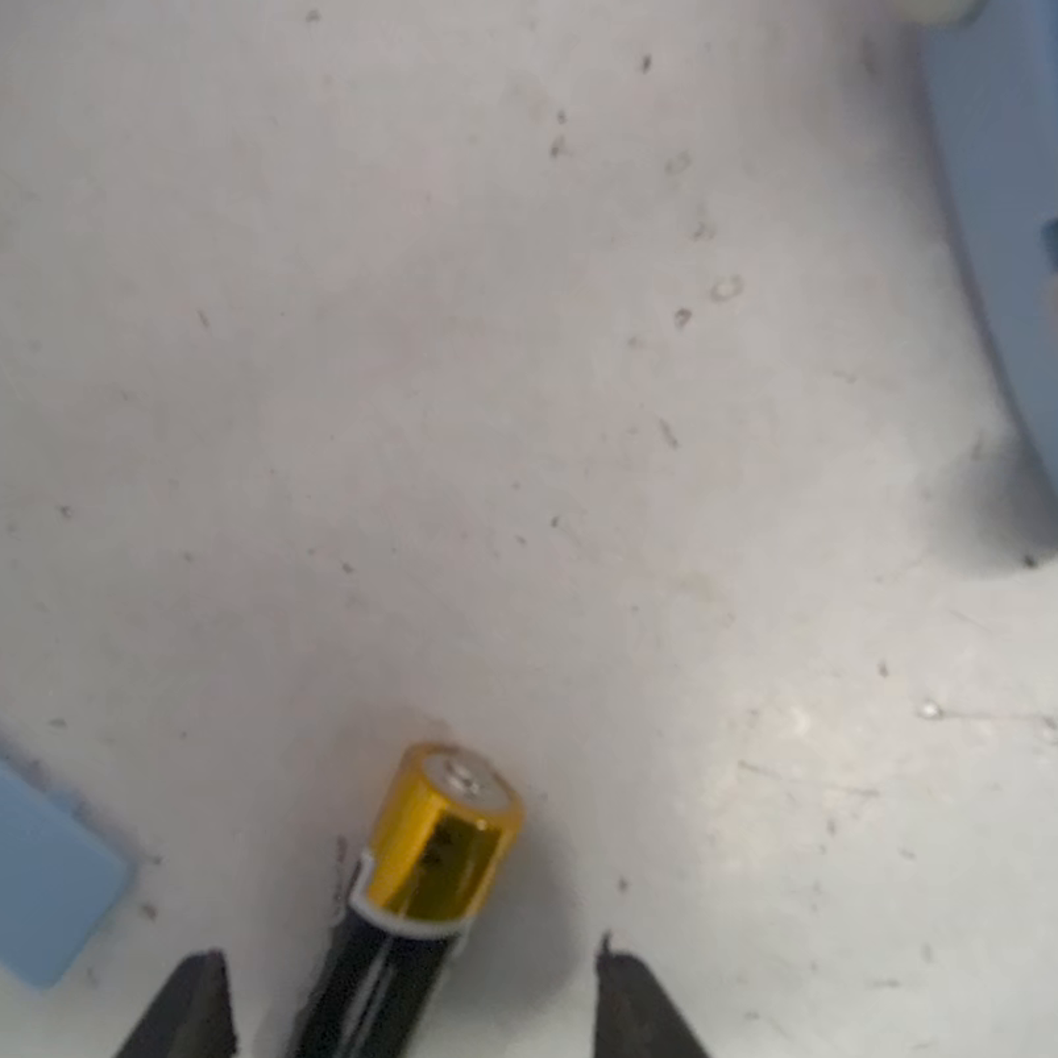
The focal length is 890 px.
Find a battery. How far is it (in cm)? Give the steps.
Location: (447, 826)
Opposite edges: (326, 959), (428, 1003)
Span in pixels = √((428 - 326)² + (1003 - 959)²) = 111 px
Real span ≈ 1.1 cm
Distance = focal length × real span / span in pixels = 890 × 1.1 / 111 = 8.8 cm
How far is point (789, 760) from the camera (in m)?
0.099
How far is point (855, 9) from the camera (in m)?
0.085
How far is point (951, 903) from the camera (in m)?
0.100
